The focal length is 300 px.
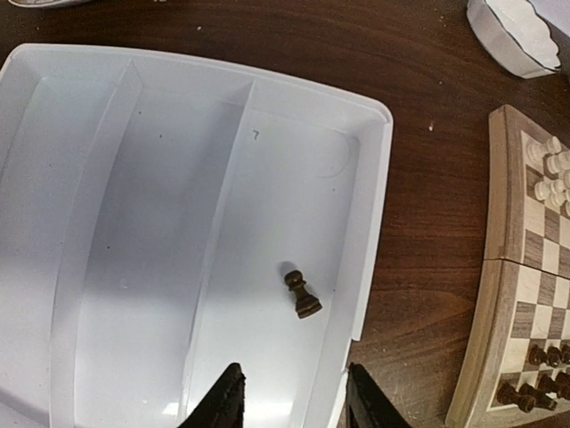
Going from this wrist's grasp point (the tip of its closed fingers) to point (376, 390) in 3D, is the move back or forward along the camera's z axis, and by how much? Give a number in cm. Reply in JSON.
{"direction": "back", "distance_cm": 2.0}

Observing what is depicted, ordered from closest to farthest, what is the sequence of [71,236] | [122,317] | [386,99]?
[71,236] → [122,317] → [386,99]

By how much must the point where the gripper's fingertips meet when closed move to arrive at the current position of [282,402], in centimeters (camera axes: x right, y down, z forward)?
(-0.8, 6.1, 7.5)

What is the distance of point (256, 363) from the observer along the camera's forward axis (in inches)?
6.64

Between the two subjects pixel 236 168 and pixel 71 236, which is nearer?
pixel 71 236

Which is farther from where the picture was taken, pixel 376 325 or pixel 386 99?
pixel 386 99

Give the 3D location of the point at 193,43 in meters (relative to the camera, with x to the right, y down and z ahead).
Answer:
(-0.075, -0.136, 0.191)

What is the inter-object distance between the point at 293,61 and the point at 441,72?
0.139m

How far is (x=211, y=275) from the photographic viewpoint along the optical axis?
6.72 inches

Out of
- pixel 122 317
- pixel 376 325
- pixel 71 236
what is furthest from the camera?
pixel 376 325

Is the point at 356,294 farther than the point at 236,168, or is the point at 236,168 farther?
the point at 236,168

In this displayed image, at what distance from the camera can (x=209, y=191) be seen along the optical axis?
17.6 cm

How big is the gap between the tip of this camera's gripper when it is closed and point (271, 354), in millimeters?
84

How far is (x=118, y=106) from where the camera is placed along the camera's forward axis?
0.152m

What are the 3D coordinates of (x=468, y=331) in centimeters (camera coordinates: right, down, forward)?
(14.1, 8.6, 20.2)

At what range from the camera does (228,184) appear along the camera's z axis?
6.89 inches

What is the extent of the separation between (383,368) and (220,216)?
150 millimetres

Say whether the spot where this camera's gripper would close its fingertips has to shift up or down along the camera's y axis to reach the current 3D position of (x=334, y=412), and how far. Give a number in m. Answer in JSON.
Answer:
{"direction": "down", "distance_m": 0.047}

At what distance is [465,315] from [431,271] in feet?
0.168

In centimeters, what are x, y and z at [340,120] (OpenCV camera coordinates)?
(3.0, -6.5, 18.1)

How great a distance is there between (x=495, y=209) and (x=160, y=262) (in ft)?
0.824

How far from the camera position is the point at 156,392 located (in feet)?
0.507

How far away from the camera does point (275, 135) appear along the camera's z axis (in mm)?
188

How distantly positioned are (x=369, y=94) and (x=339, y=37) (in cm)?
5.7

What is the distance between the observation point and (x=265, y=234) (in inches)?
7.06

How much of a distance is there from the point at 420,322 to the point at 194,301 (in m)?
0.155

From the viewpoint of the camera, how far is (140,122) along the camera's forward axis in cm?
17.3
